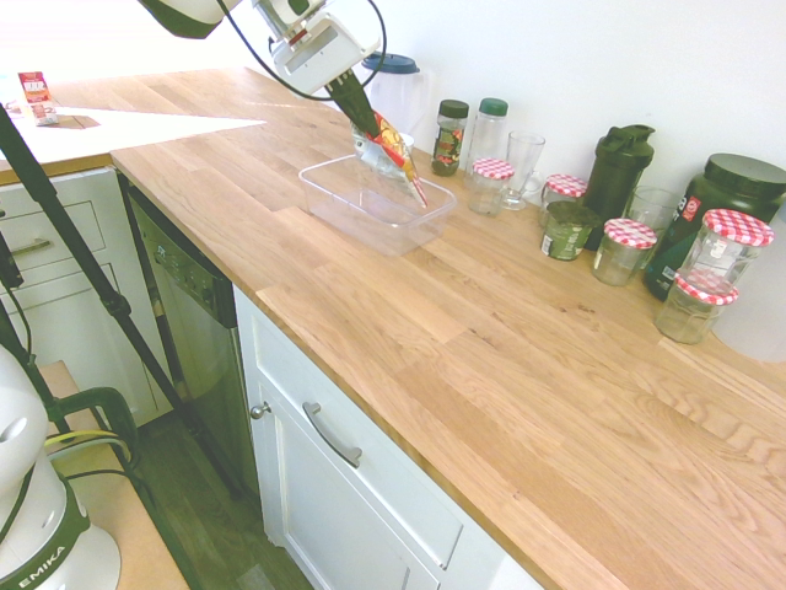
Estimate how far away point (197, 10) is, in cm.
54.2
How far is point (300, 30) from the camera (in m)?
0.635
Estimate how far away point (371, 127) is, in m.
0.717
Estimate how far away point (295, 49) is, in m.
0.677
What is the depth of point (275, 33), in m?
0.638
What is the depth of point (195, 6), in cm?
53.8
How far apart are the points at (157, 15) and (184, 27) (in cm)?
2.8
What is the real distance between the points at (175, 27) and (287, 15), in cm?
13.9
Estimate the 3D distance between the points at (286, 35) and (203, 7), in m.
0.131
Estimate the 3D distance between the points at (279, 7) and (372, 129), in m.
0.195
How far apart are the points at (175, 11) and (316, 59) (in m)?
0.189
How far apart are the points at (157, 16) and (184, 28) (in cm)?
2.8
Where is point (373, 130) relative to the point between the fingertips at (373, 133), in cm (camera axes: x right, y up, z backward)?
0.0, 0.0, 1.0
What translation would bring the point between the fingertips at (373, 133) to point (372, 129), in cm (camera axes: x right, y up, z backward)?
-0.1, 0.1, 1.2
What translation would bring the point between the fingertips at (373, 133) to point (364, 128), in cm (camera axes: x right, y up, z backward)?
-1.4, 0.3, 1.3
